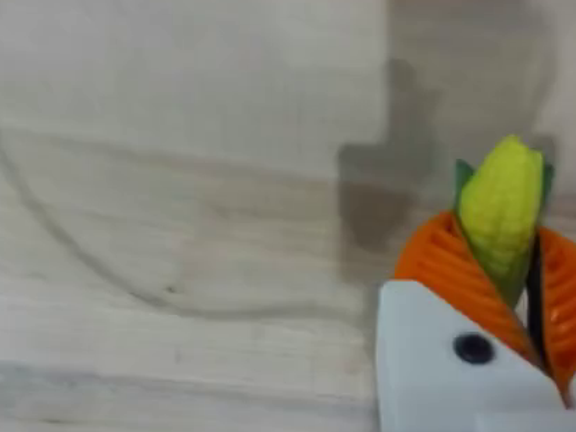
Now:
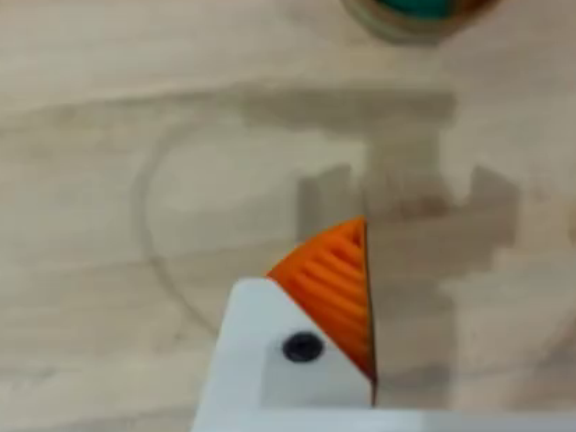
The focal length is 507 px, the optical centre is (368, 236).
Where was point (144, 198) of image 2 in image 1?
[182, 36]
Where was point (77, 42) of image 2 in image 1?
out of view
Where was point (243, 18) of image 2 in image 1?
out of view
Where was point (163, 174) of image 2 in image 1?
[229, 4]
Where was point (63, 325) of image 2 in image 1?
out of view
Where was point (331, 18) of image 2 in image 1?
out of view
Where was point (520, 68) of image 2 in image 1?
out of view
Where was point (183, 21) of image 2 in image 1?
out of view
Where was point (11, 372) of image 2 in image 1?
out of view
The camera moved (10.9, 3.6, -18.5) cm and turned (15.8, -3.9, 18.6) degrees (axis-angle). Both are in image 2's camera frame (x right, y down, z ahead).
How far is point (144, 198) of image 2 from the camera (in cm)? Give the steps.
Match in image 1: (182, 36)
Lens distortion: small
With the camera's turn undone = (182, 36) rotated by (-15.8, 3.9, -18.6) degrees = (200, 244)
Disparity in x = 200 - 144 = 56 px
Pixels from centre = 200 - 368 = -168 px
Depth = (focal length × move right - pixels from centre × move ahead) / disparity = (507 × 10.9 - (-168) × (-18.5)) / 56 = (5526.3 - 3108) / 56 = 2418.3 / 56 = 43.2 cm
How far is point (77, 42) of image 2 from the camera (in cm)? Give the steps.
Match in image 1: out of view, so can't triangulate
Estimated depth ≈ 42.6 cm
